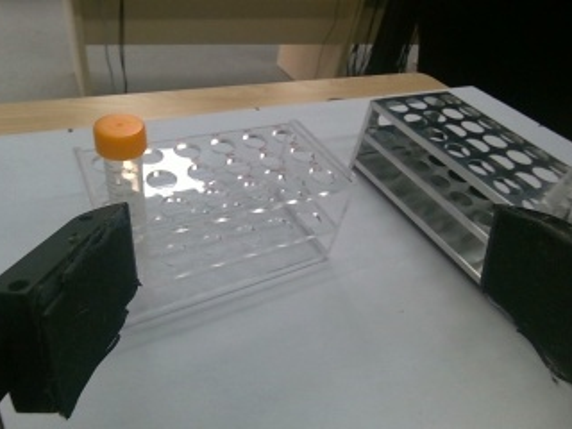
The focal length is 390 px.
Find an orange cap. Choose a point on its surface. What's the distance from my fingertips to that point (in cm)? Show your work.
Where the fingertips would meet: pixel (300, 240), depth ~ 11.4 cm
Orange cap: pixel (118, 129), depth ~ 15.9 cm
Ahead = object depth - fingertip depth = 15.9 - 11.4 = 4.5 cm
Right of the fingertips ~ -7.1 cm
Down from the fingertips ~ -4.2 cm
Straight-line distance = sqrt(ahead**2 + right**2 + down**2) = sqrt(4.5**2 + (-7.1)**2 + (-4.2)**2) = 9.4 cm
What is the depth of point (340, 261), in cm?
29.1
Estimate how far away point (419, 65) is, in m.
1.497
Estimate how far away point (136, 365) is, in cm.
20.9
